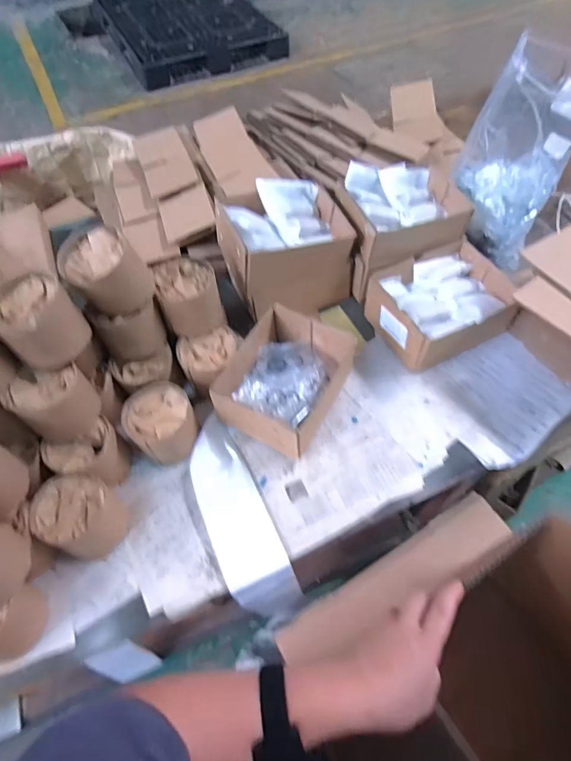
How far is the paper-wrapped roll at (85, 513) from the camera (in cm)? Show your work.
Endpoints: (28, 518), (130, 518)
Real size: about 13.6 cm
Apparent size = 130 - 28 = 102 px
Focal length: about 430 px
Distance = focal length * real size / apparent size = 430 * 13.6 / 102 = 57.3 cm
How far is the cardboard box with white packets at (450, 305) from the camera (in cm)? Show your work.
Endpoints: (375, 332), (501, 272)
Real size: about 23.0 cm
Apparent size = sqrt((501 - 375)^2 + (332 - 272)^2) = 140 px
Distance = focal length * real size / apparent size = 430 * 23.0 / 140 = 70.6 cm
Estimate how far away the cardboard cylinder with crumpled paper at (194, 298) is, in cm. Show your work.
Endpoints: (178, 258), (199, 336)
Real size: about 12.7 cm
Apparent size = sqrt((199 - 178)^2 + (336 - 258)^2) = 81 px
Distance = focal length * real size / apparent size = 430 * 12.7 / 81 = 67.4 cm
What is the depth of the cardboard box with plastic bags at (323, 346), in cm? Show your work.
Endpoints: (316, 318), (249, 436)
Real size: about 20.5 cm
Apparent size = sqrt((316 - 249)^2 + (436 - 318)^2) = 136 px
Distance = focal length * real size / apparent size = 430 * 20.5 / 136 = 64.8 cm
